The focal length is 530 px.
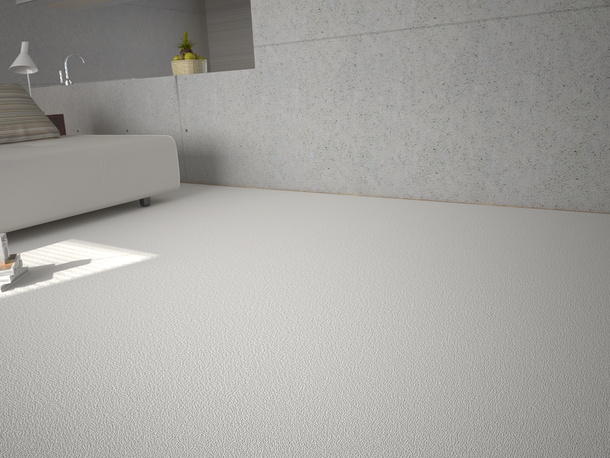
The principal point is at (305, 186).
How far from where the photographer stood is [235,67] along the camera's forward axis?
9.70 m

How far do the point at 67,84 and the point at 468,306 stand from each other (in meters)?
5.30

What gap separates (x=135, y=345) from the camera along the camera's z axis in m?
1.78

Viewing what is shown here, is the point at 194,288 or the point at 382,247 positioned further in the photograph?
the point at 382,247

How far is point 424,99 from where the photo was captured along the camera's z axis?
3.62 meters

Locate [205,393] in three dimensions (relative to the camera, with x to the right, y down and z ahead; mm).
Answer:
(-279, 579, 1473)

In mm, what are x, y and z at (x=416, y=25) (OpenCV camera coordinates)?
(755, -1086, 3559)

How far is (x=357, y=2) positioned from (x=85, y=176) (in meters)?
2.24

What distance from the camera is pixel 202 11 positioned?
9773 millimetres

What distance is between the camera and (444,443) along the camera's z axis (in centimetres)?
122

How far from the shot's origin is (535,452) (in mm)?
1170

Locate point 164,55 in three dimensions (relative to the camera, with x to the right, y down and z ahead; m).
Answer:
(-2.43, -2.26, 9.08)

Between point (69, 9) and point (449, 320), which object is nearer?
point (449, 320)

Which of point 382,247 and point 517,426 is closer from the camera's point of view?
point 517,426

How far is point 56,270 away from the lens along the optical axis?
8.63ft

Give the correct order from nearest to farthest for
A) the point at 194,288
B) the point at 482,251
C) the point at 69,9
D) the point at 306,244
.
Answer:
1. the point at 194,288
2. the point at 482,251
3. the point at 306,244
4. the point at 69,9

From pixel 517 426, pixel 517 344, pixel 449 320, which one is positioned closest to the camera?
pixel 517 426

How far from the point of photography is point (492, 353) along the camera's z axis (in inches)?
63.0

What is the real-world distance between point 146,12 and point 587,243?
7.98 m

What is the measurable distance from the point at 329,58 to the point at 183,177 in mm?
1959

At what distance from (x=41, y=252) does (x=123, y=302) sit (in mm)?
1090

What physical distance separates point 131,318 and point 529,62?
106 inches

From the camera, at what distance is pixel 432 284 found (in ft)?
7.13
